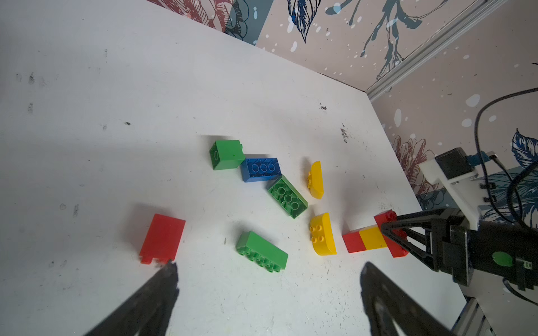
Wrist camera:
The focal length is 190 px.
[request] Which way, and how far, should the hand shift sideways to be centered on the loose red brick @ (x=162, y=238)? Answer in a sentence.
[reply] Relative to the jaws, the side-to-side position of the loose red brick @ (x=162, y=238) is 0.106 metres to the left.
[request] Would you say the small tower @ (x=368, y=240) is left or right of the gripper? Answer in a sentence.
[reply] Relative to the gripper, the small tower @ (x=368, y=240) is on the right.
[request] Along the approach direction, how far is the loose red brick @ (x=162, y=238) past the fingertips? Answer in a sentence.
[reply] In the pointing direction, the distance still to close between the jaws and the loose red brick @ (x=162, y=238) is 0.075 metres.
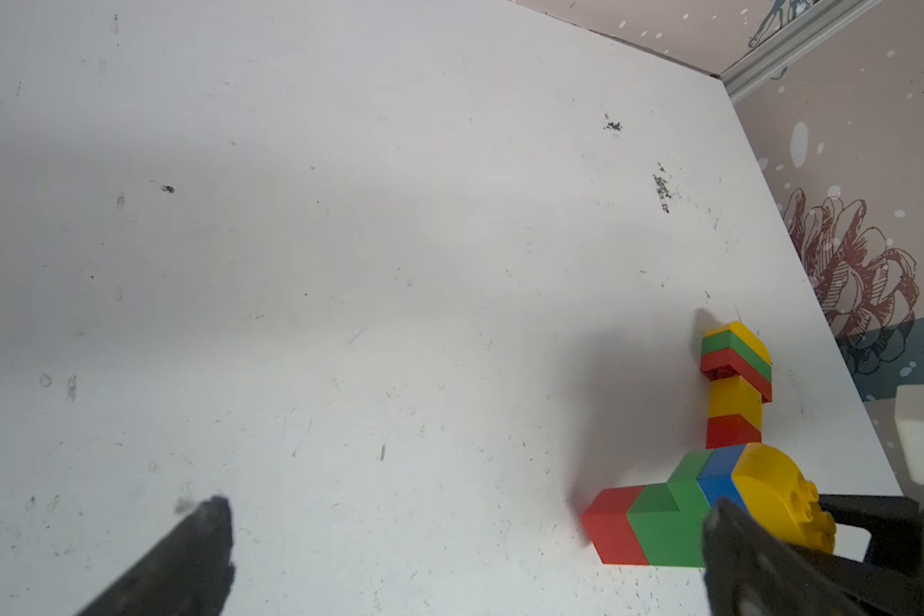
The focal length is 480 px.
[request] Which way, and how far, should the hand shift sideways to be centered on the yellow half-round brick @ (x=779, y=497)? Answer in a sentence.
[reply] Relative to the jaws, the side-to-side position of the yellow half-round brick @ (x=779, y=497) is 0.157 metres to the right.
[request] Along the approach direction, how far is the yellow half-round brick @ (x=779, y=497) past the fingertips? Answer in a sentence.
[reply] In the pointing direction, the distance still to close between the jaws and the yellow half-round brick @ (x=779, y=497) is 0.097 metres.
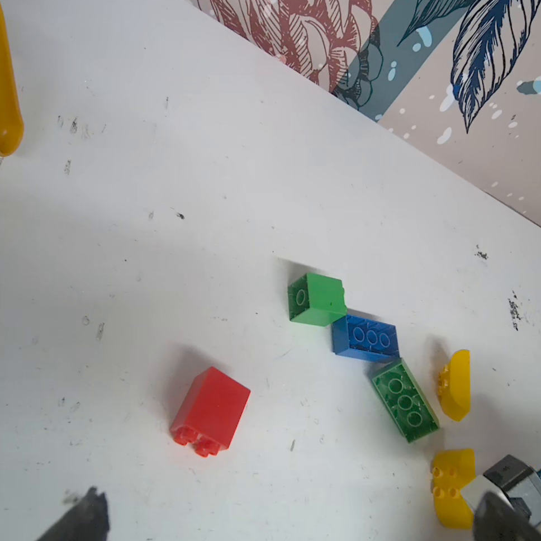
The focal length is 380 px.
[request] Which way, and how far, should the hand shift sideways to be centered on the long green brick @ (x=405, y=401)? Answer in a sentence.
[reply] Relative to the jaws, the side-to-side position of the long green brick @ (x=405, y=401) is 0.107 metres to the right.
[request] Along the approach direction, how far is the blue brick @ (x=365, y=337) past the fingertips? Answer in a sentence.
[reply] In the pointing direction, the distance still to close between the jaws and the blue brick @ (x=365, y=337) is 0.229 metres.
